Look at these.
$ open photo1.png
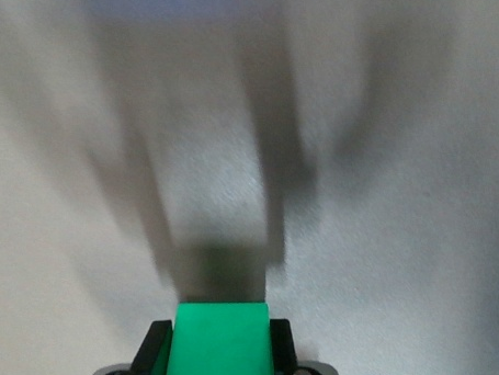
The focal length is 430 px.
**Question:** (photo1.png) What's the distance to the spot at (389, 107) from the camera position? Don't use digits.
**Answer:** Fourteen centimetres

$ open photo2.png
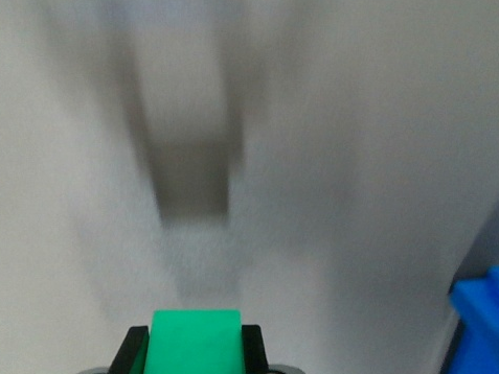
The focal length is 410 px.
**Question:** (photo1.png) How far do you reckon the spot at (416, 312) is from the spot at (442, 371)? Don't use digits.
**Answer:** Five centimetres

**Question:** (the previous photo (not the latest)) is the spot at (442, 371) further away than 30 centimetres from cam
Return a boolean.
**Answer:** False

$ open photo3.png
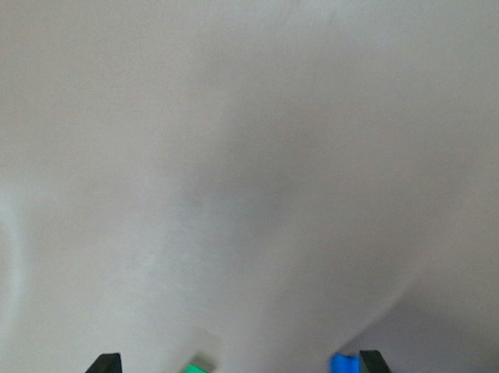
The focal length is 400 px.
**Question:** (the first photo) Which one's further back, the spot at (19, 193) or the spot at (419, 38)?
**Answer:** The spot at (19, 193)

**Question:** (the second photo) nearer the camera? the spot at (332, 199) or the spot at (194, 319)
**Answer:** The spot at (194, 319)

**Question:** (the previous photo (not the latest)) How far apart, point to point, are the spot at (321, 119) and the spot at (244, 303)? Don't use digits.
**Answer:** Thirteen centimetres

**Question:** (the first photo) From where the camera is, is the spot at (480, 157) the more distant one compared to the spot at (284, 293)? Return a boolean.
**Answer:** False

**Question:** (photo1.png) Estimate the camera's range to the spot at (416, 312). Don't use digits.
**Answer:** Nineteen centimetres

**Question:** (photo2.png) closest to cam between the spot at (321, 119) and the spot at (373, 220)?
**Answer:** The spot at (321, 119)

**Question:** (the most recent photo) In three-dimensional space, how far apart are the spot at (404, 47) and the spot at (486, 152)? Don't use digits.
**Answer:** Thirteen centimetres

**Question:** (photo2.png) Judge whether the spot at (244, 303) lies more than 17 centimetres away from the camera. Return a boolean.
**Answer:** True

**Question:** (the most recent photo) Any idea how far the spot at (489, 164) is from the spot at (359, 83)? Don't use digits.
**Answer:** Sixteen centimetres

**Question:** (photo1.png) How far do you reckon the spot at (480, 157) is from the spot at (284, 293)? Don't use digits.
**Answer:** Ten centimetres

